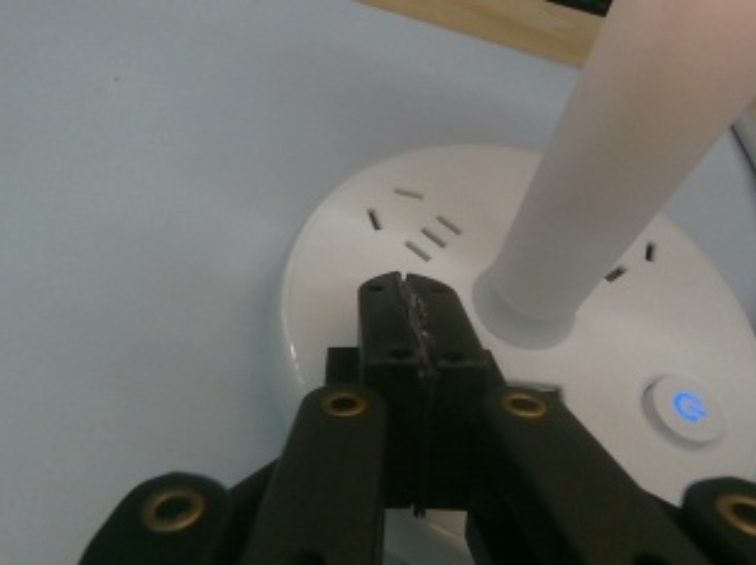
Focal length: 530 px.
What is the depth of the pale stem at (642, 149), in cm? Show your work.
Physical size ≈ 2.1 cm
Edges: (572, 92), (681, 180)
Size in the image = √((681 − 572)² + (180 − 92)²) = 140 px
Depth = focal length × physical size / size in the image = 530 × 2.1 / 140 = 8.0 cm
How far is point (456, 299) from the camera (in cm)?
10.1
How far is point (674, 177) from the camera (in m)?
0.081
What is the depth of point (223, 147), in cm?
19.0
